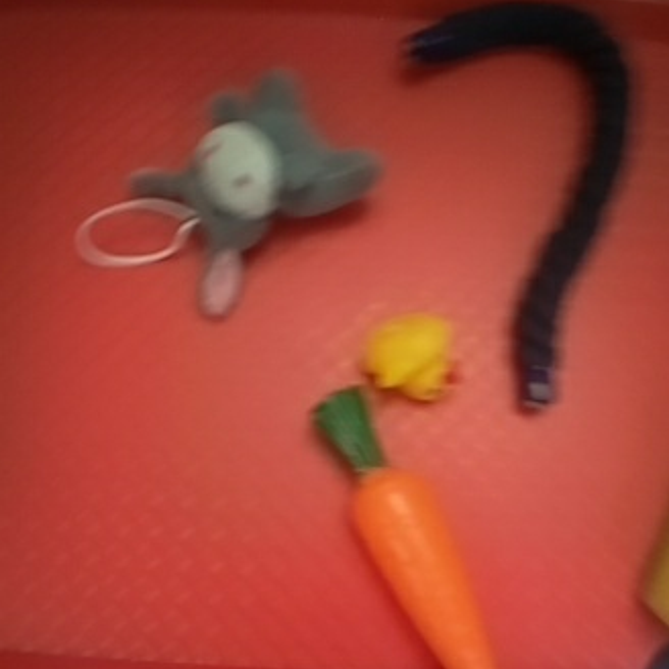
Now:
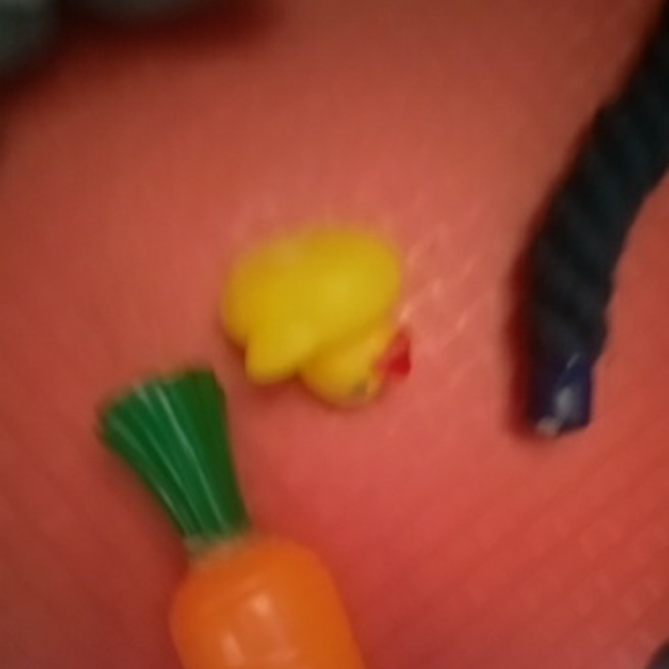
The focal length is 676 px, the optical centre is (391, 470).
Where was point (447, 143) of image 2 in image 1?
[467, 265]
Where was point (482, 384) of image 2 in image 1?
[497, 386]
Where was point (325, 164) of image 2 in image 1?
[405, 282]
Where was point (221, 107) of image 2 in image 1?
[351, 259]
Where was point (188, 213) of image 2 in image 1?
[339, 313]
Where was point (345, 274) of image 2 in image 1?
[422, 335]
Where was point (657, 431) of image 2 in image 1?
[598, 403]
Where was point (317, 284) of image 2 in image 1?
[408, 341]
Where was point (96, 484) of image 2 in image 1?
[302, 452]
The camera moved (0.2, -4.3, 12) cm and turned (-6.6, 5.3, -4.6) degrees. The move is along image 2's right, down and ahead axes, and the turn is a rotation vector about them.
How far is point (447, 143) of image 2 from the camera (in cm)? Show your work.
Same point in image 1: (467, 265)
Lens distortion: small
With the camera's turn undone = (467, 265) rotated by (6.6, -5.3, 4.6) degrees = (426, 183)
Disparity in y = 183 − 143 = 40 px
Pixels from centre = 183 − 470 = -287 px
Depth = (focal length × move down − pixels from centre × move ahead) / disparity = (676 × (-4.3) − (-287) × 12) / 40 = (-2906.8 − (-3444)) / 40 = 537.2 / 40 = 13.4 cm
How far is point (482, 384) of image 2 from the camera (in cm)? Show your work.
Same point in image 1: (497, 386)
Lens distortion: small
With the camera's turn undone = (497, 386) rotated by (6.6, -5.3, 4.6) degrees = (445, 313)
Disparity in y = 313 − 384 = -71 px
Pixels from centre = 313 − 470 = -157 px
Depth = (focal length × move down − pixels from centre × move ahead) / disparity = (676 × (-4.3) − (-157) × 12) / (-71) = (-2906.8 − (-1884)) / (-71) = -1022.8 / (-71) = 14.4 cm
